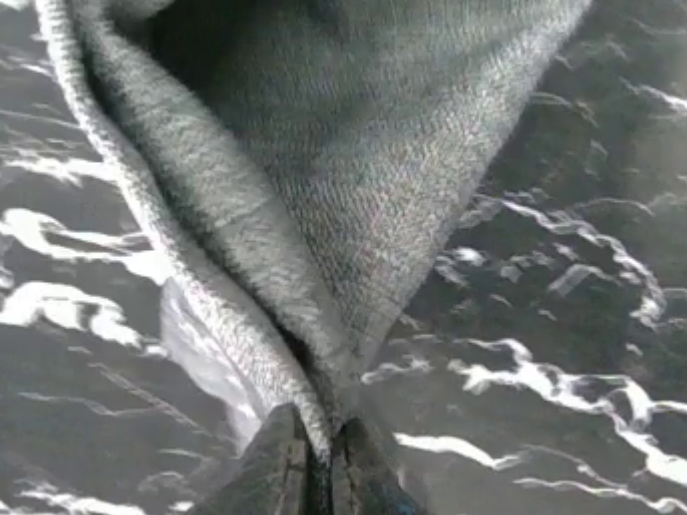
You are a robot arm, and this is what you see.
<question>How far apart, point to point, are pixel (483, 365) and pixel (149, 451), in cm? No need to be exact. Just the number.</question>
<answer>19</answer>
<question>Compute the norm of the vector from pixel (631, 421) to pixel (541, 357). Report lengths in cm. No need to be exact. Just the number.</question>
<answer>5</answer>
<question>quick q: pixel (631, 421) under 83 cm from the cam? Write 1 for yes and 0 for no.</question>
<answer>1</answer>
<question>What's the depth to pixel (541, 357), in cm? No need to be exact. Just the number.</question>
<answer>39</answer>
